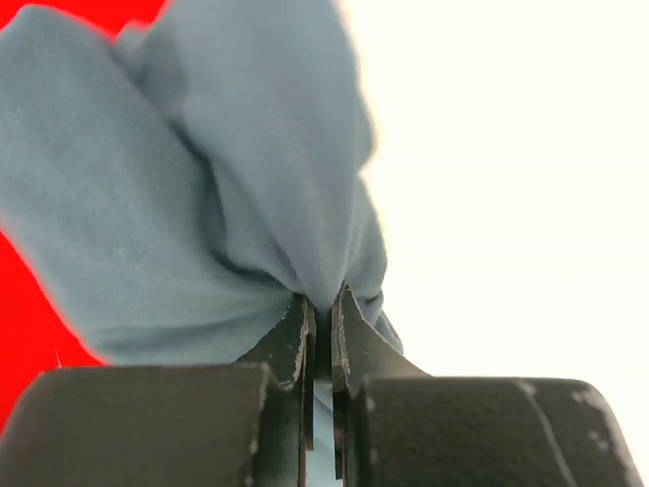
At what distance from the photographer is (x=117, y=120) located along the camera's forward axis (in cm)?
12.7

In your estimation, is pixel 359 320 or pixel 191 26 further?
pixel 191 26

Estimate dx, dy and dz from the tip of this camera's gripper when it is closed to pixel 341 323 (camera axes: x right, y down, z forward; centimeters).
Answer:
(0.5, 0.2, -4.5)

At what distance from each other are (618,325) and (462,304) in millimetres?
103

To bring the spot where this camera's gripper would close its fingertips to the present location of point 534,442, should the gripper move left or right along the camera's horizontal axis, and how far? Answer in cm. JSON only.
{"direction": "right", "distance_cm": 1.7}

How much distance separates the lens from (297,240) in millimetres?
123

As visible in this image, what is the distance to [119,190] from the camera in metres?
0.129

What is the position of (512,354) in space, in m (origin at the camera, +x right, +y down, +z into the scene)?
(0.129, 0.078, 0.280)

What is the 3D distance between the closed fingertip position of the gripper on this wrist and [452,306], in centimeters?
16.4

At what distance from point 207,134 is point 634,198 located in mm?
275

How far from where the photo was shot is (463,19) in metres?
0.269

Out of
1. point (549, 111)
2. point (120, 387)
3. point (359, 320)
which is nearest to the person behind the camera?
point (120, 387)

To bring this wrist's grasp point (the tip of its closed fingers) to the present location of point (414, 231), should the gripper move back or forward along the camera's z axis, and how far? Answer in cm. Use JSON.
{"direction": "forward", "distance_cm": 13.5}

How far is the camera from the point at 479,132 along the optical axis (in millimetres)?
272

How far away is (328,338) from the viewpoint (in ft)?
0.326

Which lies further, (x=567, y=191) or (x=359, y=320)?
(x=567, y=191)

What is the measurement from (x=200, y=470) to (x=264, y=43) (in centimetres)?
12.7

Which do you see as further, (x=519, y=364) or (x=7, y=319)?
(x=7, y=319)

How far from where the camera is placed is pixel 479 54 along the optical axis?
26.9 cm

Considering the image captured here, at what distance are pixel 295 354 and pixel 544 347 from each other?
0.832ft

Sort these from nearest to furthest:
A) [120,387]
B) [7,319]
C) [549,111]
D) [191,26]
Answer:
[120,387], [191,26], [549,111], [7,319]

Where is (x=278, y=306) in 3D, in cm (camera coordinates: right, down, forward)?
(-1.8, 2.2, 14.1)

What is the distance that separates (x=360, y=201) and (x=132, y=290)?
0.085m

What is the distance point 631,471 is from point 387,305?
0.865ft

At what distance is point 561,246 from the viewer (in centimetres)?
27.0

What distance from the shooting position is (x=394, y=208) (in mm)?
285

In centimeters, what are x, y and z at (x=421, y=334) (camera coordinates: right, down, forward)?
(6.6, 6.5, 28.9)
